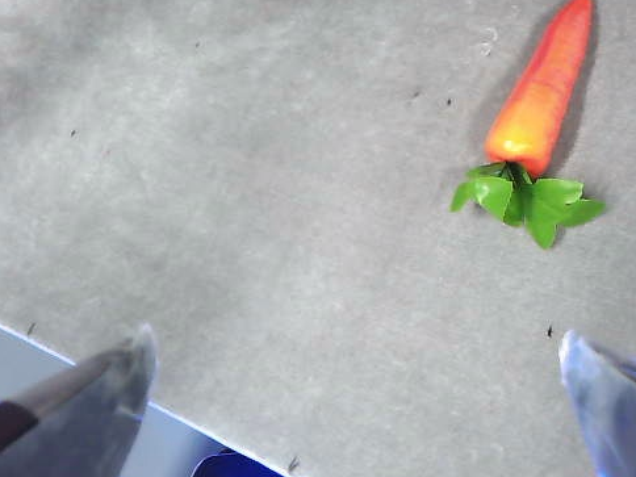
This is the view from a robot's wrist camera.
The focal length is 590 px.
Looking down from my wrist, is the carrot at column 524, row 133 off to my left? no
